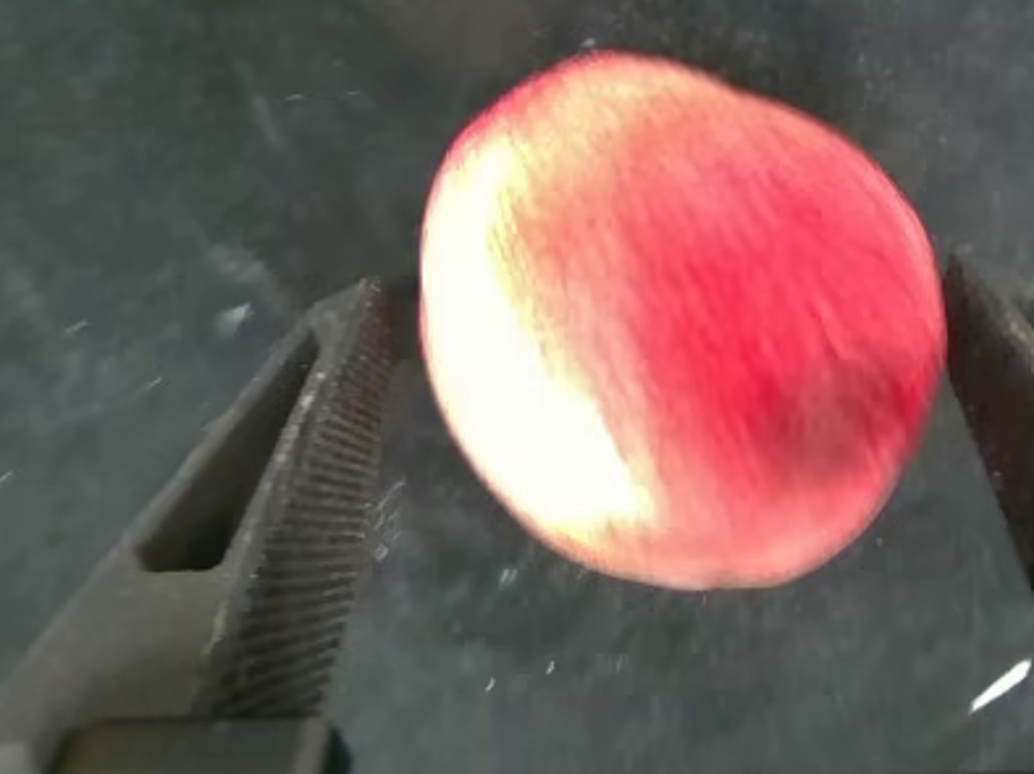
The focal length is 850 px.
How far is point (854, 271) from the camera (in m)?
0.097
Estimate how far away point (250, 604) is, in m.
0.079
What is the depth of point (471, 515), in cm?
15.3
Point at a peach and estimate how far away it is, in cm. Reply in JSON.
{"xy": [683, 310], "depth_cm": 9.1}
